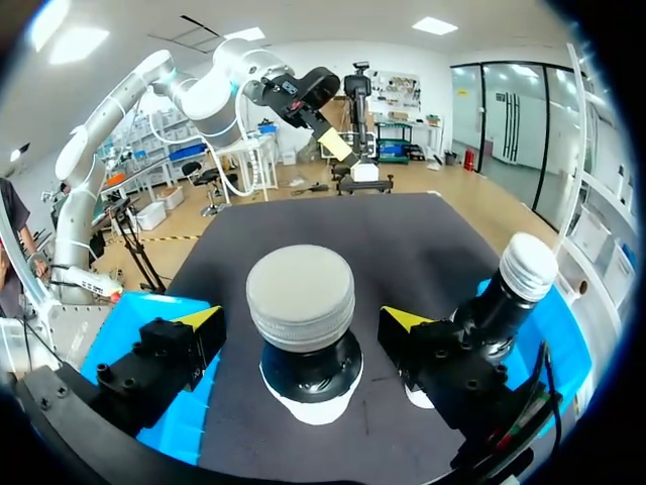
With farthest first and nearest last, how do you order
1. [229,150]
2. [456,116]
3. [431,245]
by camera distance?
[456,116]
[229,150]
[431,245]

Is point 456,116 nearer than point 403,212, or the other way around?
point 403,212

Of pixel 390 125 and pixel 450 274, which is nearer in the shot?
pixel 450 274

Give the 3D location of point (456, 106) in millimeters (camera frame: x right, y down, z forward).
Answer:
(3195, -2858, 3216)

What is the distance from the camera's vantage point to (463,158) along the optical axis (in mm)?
3522

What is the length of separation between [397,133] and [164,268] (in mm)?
4272

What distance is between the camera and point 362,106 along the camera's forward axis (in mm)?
1976

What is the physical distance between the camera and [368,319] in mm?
271

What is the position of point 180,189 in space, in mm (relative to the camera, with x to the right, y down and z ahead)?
(-1984, -714, 2745)

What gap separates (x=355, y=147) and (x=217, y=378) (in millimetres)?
2534

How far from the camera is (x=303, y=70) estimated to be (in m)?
3.06

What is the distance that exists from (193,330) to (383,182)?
2551 mm

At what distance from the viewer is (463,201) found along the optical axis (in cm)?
215.9

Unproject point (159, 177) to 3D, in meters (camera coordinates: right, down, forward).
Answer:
(-3.240, -1.271, 3.614)

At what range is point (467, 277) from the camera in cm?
30.4

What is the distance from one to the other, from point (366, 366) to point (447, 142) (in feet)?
17.13

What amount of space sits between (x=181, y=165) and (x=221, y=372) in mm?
4537

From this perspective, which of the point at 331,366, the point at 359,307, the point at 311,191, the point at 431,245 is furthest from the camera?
the point at 311,191

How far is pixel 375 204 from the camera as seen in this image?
550mm

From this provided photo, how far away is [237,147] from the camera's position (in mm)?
1926

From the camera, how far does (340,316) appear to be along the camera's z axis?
6.7 centimetres

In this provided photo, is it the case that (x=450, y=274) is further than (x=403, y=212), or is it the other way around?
(x=403, y=212)

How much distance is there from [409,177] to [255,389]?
3.27 metres
